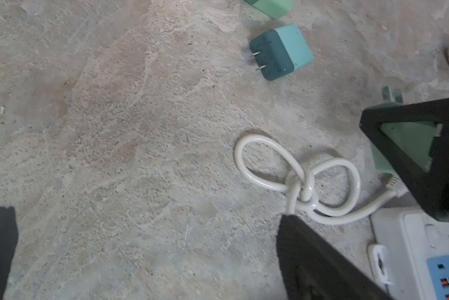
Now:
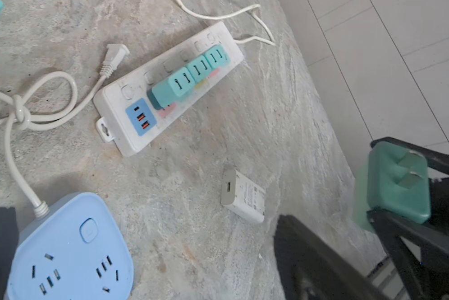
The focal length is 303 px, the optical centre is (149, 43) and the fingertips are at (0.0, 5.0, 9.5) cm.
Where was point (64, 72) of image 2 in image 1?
[351, 164]
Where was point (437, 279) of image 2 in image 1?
out of view
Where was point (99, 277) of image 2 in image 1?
out of view
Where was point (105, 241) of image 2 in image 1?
out of view
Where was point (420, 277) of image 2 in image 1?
out of view
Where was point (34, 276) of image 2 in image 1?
out of view
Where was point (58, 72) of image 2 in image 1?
[345, 161]
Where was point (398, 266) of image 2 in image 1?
out of view
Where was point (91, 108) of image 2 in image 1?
[366, 223]
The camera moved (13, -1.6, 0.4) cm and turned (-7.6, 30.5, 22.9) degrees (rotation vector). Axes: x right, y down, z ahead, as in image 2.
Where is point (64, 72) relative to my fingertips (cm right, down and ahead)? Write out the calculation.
In image 1: (351, 164)
Lens distortion: small
Corrected for the turn = (351, 164) rotated by (7.6, -30.5, -22.9) degrees = (183, 61)
Parallax in x = 183 - 64 = 119 px
Pixels from centre = 183 - 149 = 34 px
Depth = (focal length * move right - pixels from centre * move ahead) / parallax = (303 * 13 - 34 * 0.4) / 119 = (3939 - 13.6) / 119 = 3925.4 / 119 = 33.0 cm
Right of the camera ≈ -9.2 cm
Down from the camera ≈ 3.0 cm
From the fingertips = (right, down, depth) - fingertips = (-9.2, 3.0, 33.0) - (0.0, 5.0, 9.5) = (-9.2, -2.0, 23.5) cm
Between the fingers? no
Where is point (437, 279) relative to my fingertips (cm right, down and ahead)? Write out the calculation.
In image 1: out of view, so can't triangulate
Estimated depth ≈ 18.0 cm
Right of the camera ≈ 17.3 cm
Down from the camera ≈ 13.1 cm
From the fingertips = (right, down, depth) - fingertips = (17.3, 13.1, 18.0) - (0.0, 5.0, 9.5) = (17.3, 8.1, 8.5) cm
Between the fingers? no
